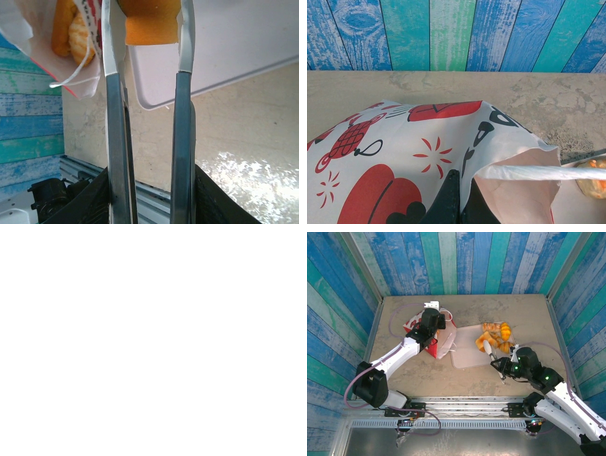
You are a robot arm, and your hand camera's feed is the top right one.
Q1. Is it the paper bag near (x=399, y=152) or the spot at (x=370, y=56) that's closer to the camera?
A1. the paper bag near (x=399, y=152)

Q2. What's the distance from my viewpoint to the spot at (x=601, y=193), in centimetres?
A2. 28.7 centimetres

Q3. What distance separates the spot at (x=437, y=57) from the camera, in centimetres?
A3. 47.6 centimetres

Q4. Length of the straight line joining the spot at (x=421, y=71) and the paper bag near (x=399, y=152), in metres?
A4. 0.352 metres

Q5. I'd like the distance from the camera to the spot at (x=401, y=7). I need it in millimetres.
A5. 381 millimetres

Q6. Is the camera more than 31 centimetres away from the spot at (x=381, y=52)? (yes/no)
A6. yes

